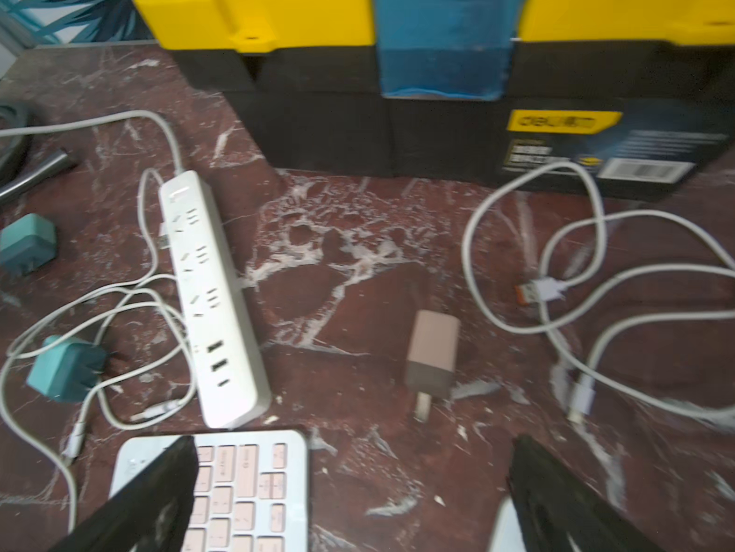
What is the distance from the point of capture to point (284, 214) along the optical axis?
293 millimetres

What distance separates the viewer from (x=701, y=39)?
130mm

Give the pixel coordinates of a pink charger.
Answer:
[432, 353]

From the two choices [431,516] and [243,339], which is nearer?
[431,516]

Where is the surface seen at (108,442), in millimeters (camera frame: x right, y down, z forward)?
(-208, 124, 243)

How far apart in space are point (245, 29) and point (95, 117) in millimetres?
379

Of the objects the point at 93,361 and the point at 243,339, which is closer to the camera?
the point at 243,339

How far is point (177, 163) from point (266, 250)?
0.471ft

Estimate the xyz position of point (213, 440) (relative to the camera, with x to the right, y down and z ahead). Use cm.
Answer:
(-11.4, 11.3, 22.8)

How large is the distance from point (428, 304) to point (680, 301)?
0.537 feet

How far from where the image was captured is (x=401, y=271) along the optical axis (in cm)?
25.7

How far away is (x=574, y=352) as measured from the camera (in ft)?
0.72

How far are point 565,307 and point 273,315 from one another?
0.22 meters

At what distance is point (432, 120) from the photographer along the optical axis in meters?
0.21

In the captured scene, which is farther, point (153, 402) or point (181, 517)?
point (153, 402)

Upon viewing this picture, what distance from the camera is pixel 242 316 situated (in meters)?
0.25

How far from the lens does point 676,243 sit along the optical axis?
0.770 feet

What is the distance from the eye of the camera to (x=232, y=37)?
0.17m

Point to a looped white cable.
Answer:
(658, 269)
